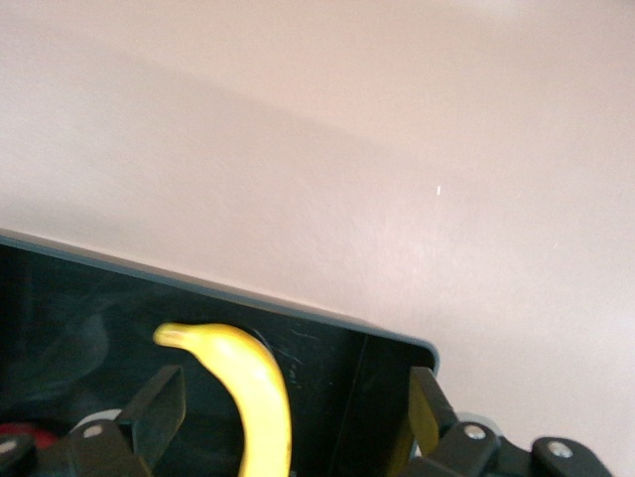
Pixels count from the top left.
In the direction the fingers point, how far is the banana ahead of the jaws (m)? Digits only.
0.109
Could you work out how far sideways the hand has to go to line up with the banana (m)? Digits only. Count left as positive.
0.053
